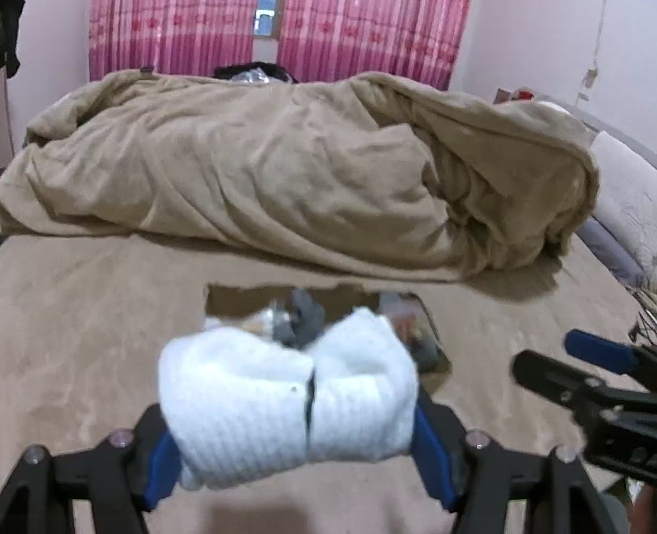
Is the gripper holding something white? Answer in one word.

Yes

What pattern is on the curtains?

pink and white checks

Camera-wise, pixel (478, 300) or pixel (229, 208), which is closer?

Pixel (229, 208)

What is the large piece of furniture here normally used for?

sleeping on

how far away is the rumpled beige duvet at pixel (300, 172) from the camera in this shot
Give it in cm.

46.1 cm

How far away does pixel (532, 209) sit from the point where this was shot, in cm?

46.6 cm

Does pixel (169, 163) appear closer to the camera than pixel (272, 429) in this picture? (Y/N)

N

